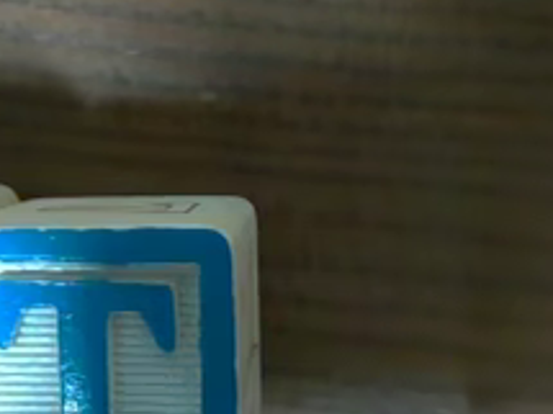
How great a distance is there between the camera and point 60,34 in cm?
10.9

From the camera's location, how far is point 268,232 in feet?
0.360

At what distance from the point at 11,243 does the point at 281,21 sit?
46mm

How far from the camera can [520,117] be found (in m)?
0.107

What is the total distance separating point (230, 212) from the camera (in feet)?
0.321

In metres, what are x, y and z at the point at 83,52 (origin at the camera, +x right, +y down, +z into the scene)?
(-0.024, -0.019, 0.109)

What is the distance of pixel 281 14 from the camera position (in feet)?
0.351

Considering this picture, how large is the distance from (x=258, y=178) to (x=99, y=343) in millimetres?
36

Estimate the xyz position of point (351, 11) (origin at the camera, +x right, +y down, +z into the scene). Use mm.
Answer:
(10, -24, 106)

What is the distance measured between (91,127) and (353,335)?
0.143ft

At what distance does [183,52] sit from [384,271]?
38 mm

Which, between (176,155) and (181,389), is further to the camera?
(176,155)

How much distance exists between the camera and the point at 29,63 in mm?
109

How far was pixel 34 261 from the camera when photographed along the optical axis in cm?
8.0

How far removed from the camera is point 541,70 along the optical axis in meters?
0.106

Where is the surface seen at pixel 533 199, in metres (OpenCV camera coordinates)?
(0.034, -0.001, 0.107)

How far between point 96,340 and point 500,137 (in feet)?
0.188

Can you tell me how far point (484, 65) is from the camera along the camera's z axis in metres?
0.106

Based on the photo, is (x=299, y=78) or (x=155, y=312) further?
(x=299, y=78)

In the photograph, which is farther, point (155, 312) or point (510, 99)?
point (510, 99)
